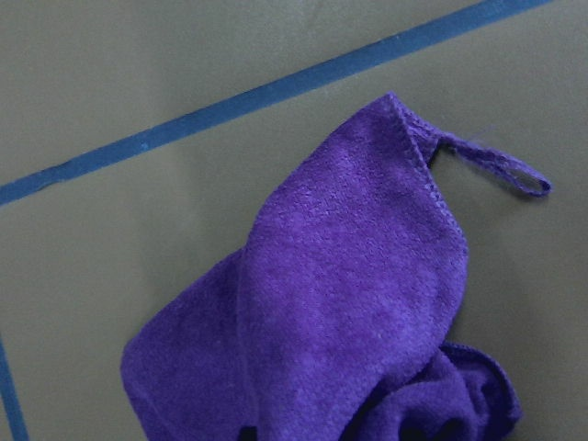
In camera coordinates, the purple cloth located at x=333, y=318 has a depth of 14.7 centimeters.
